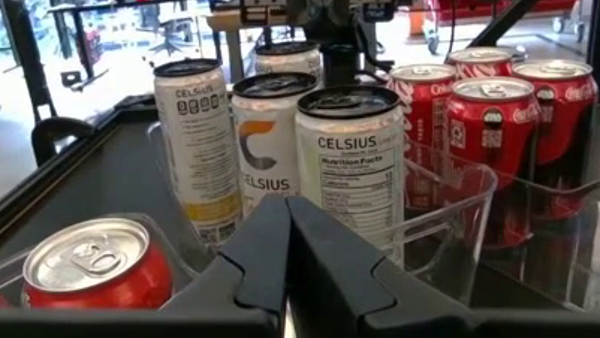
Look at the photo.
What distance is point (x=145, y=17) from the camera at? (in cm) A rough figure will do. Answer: 376 cm
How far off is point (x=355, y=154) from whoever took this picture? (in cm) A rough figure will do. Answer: 28 cm
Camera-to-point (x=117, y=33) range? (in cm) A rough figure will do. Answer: 383 cm
